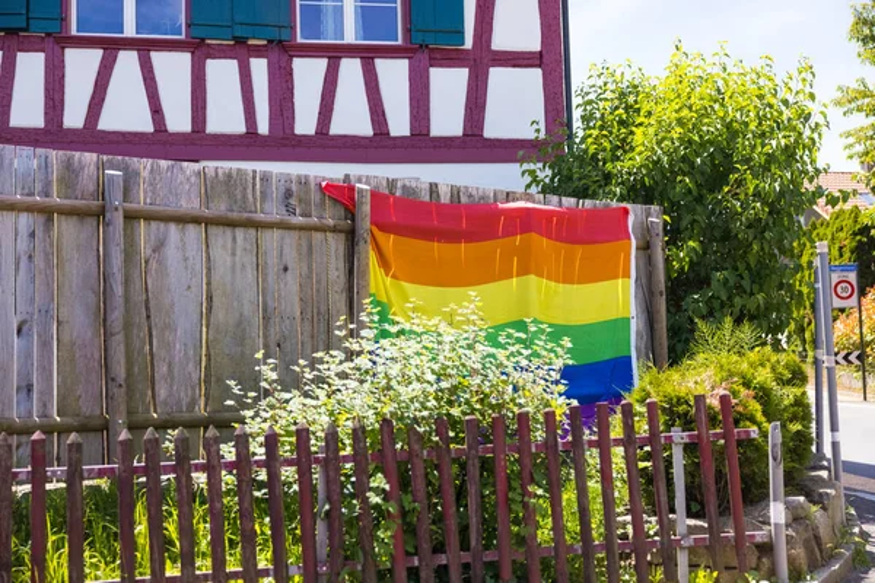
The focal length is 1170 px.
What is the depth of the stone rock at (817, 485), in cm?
745.7
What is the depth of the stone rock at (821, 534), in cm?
665.6
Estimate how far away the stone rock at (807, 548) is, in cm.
626.4
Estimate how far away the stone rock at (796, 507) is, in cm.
648.2
